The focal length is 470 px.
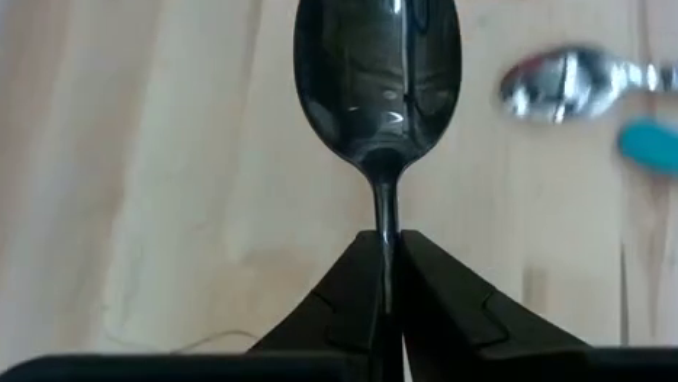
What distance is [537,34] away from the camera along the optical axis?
221 mm

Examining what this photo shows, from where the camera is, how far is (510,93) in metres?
0.21

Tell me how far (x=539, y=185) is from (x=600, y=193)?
1.10 inches

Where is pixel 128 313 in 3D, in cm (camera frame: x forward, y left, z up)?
(19.8, 8.6, -5.0)

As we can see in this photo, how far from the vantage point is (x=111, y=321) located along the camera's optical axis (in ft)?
0.65

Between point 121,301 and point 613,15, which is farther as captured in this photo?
point 613,15

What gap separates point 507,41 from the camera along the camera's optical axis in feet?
0.72

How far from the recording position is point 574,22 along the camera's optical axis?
22.2 cm

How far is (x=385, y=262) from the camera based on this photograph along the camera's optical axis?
0.09 m

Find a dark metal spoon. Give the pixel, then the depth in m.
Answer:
[378,37], 0.096 m

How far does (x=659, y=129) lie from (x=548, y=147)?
0.05 metres

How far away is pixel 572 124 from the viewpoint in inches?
8.39

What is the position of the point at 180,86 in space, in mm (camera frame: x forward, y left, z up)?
(215, 71, 47)

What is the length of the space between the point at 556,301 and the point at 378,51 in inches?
6.04

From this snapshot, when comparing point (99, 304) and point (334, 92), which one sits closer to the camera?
point (334, 92)

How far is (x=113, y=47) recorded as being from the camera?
21.8 cm

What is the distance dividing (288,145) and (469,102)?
0.278ft

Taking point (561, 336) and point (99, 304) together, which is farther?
point (99, 304)
